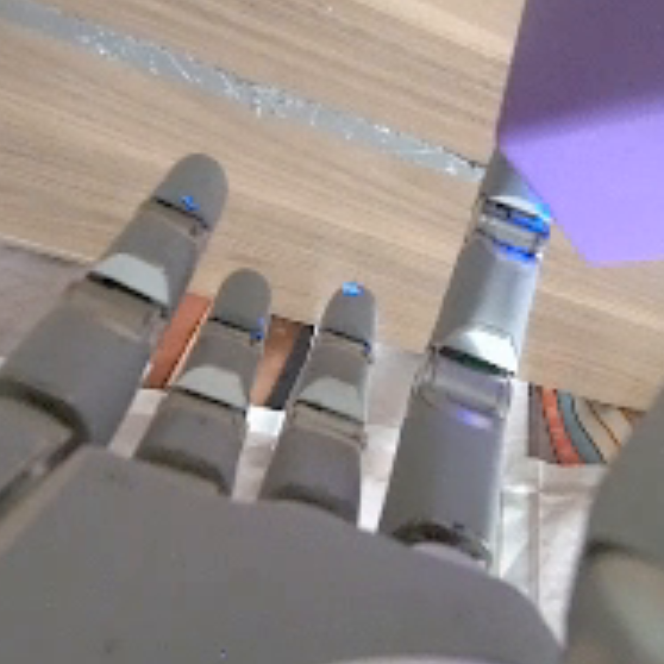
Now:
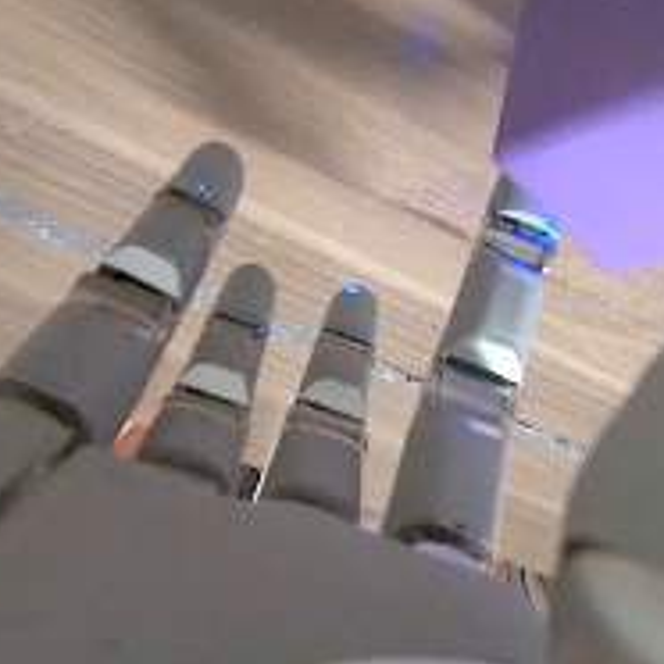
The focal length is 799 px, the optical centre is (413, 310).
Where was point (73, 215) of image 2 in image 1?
[131, 19]
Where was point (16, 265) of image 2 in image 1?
[67, 101]
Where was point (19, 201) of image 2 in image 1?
[73, 11]
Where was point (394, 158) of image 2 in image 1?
out of view
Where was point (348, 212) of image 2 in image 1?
out of view
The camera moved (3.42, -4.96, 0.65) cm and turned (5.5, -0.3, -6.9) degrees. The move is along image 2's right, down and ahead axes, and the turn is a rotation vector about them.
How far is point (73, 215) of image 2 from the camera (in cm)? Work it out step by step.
Same point in image 1: (131, 19)
Lens distortion: small, but non-square pixels can throw off triangulation
Depth ≈ 29.6 cm
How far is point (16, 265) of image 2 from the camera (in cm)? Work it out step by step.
Same point in image 1: (67, 101)
Lens distortion: small, but non-square pixels can throw off triangulation
Depth ≈ 34.9 cm
